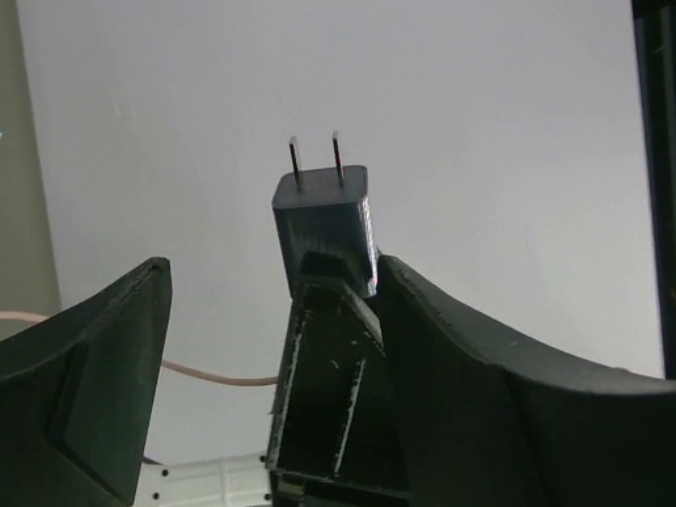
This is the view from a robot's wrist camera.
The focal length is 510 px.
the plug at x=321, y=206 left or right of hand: Right
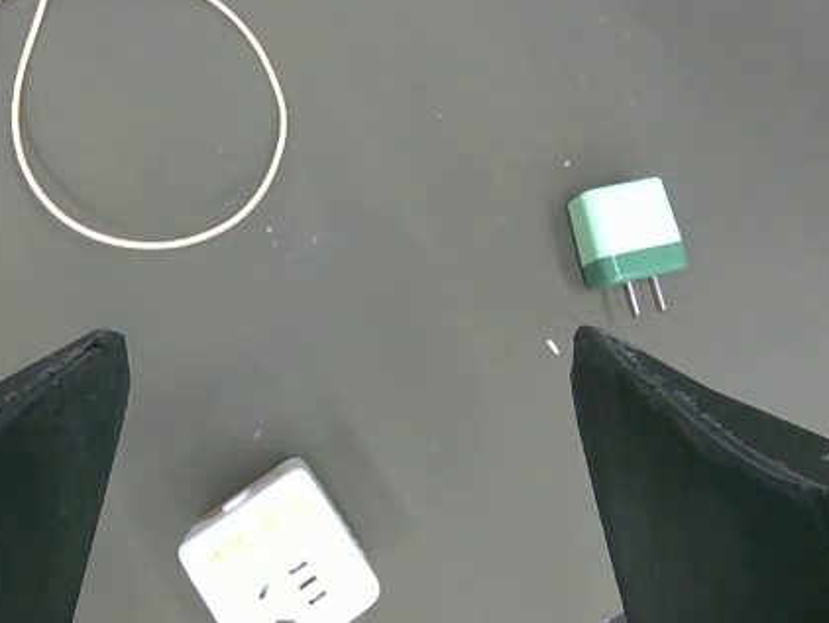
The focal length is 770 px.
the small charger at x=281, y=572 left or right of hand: Left
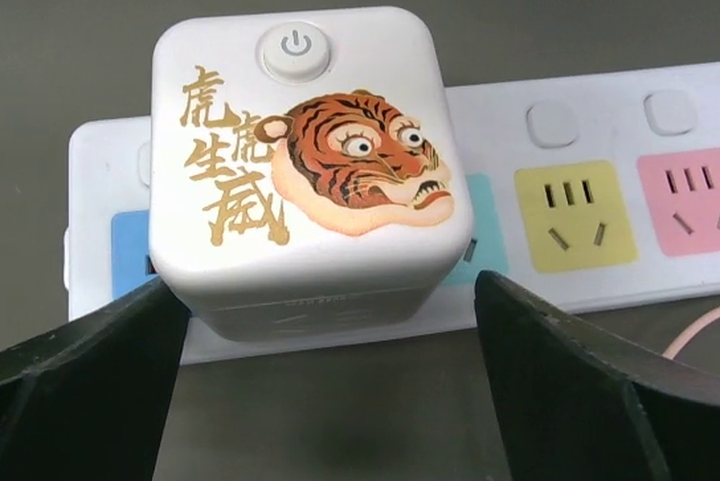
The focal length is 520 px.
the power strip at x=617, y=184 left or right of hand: Right
